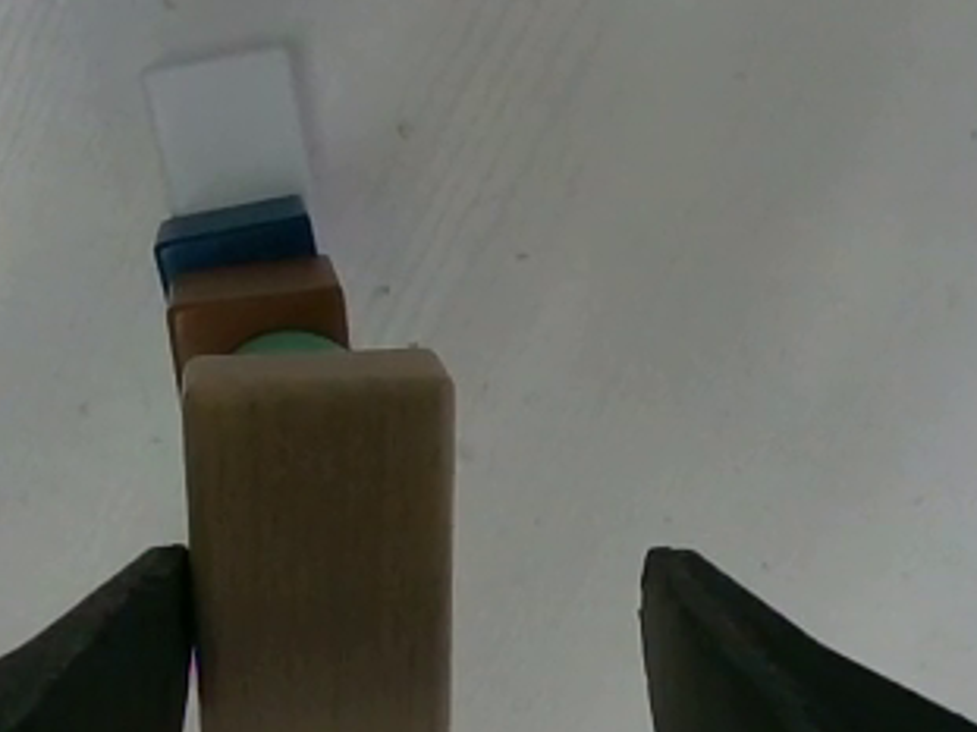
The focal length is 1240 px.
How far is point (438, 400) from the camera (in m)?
0.14
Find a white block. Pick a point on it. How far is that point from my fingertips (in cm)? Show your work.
Where the fingertips would meet: pixel (428, 542), depth ≈ 14.9 cm
White block: pixel (230, 120), depth ≈ 26.2 cm
Ahead = object depth - fingertip depth = 26.2 - 14.9 = 11.3 cm
Right of the fingertips ≈ -4.3 cm
Down from the fingertips ≈ -7.6 cm
Straight-line distance = √(ahead² + right² + down²) = √(11.3² + (-4.3)² + (-7.6)²) = 14.3 cm
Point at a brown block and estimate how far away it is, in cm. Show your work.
Location: (322, 453)
Edges: (196, 604), (450, 590)
Size in pixels = √((450 - 196)² + (604 - 590)²) = 254 px
True size ≈ 2.9 cm
Depth = focal length · true size / size in pixels = 1240 · 2.9 / 254 = 14.2 cm
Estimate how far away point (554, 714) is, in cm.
32.5
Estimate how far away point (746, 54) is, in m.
0.28
